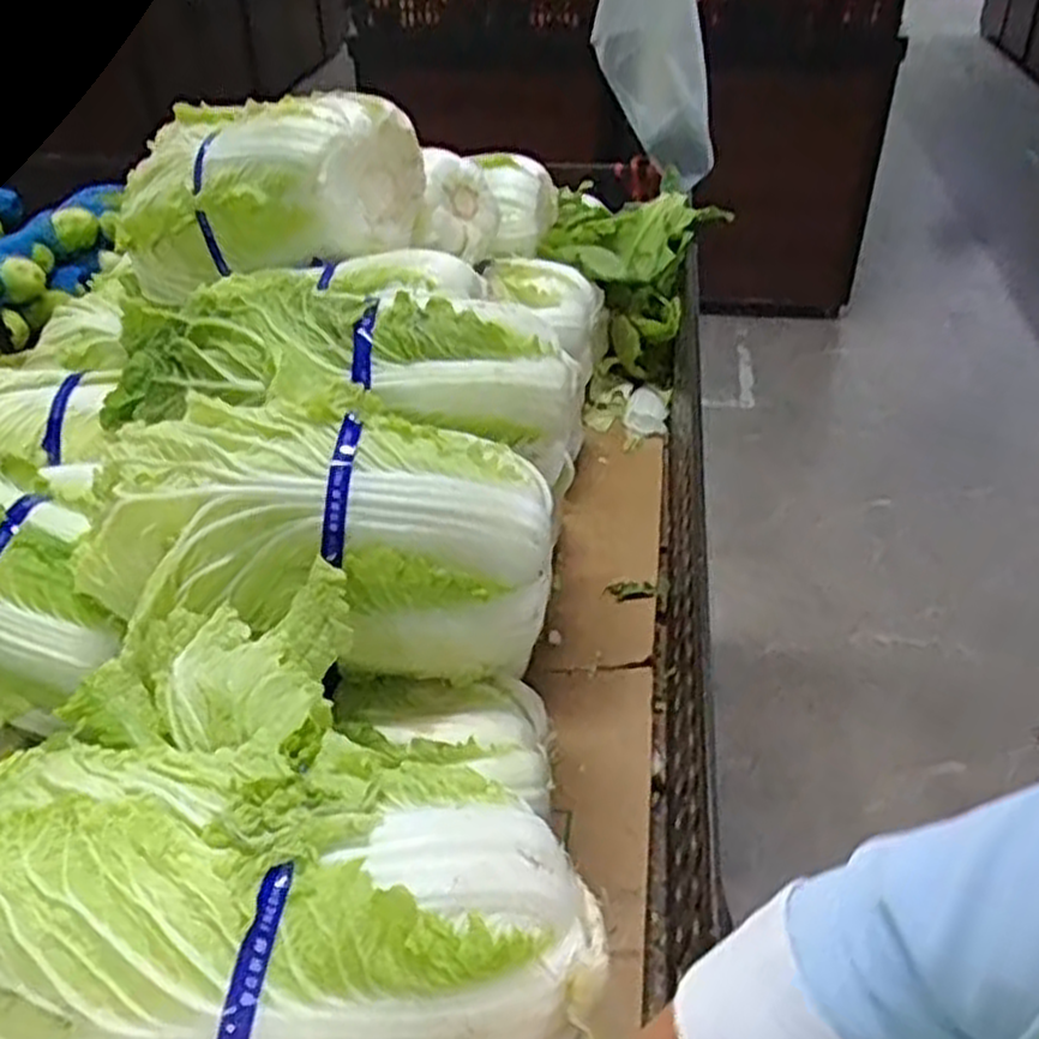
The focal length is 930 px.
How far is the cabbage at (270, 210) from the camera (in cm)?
91.6
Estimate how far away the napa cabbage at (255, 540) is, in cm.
56.9
